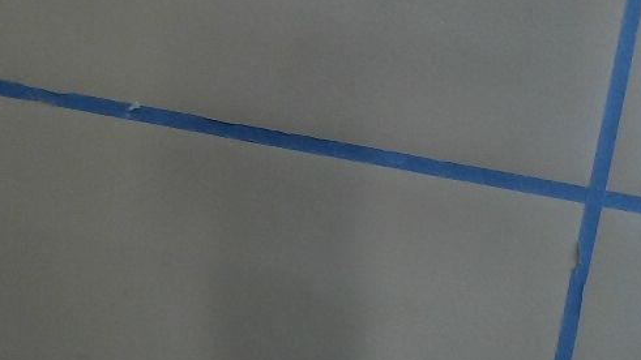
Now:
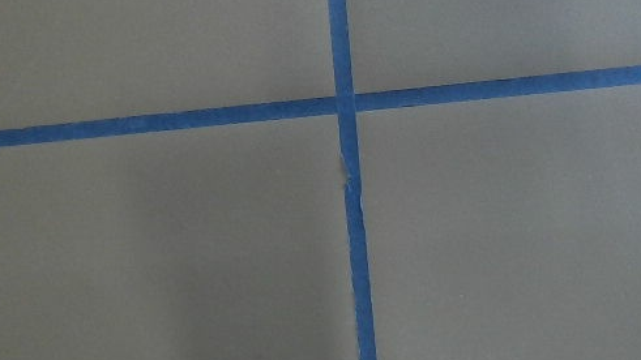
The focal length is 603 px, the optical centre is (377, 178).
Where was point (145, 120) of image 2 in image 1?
[406, 159]
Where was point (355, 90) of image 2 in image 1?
[608, 187]
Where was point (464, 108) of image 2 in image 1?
out of view
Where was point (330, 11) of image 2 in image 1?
[606, 109]
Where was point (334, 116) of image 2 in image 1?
[581, 205]
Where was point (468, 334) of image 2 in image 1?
out of view
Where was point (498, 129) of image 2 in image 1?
out of view
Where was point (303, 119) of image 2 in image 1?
[552, 199]
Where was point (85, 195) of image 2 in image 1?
[330, 211]
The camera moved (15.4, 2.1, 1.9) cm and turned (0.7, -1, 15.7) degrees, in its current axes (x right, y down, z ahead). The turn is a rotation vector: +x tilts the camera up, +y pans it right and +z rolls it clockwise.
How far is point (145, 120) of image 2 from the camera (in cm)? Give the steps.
Same point in image 1: (406, 159)
Lens distortion: small
Without the rotation = (406, 159) rotated by (-0.7, 1, -15.7) degrees = (411, 158)
Parallax in x = 411 - 145 = 266 px
Pixels from centre = 411 - 377 = 34 px
Depth = (focal length * move right - pixels from centre * move ahead) / parallax = (603 * 15.4 - 34 * 1.9) / 266 = (9286.2 - 64.6) / 266 = 9221.6 / 266 = 34.7 cm
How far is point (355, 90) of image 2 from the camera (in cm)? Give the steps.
Same point in image 1: (608, 187)
Lens distortion: small
Without the rotation = (608, 187) rotated by (-0.7, 1, -15.7) degrees = (615, 130)
Parallax in x = 615 - 355 = 260 px
Pixels from centre = 615 - 377 = 238 px
Depth = (focal length * move right - pixels from centre * move ahead) / parallax = (603 * 15.4 - 238 * 1.9) / 260 = (9286.2 - 452.2) / 260 = 8834 / 260 = 34.0 cm
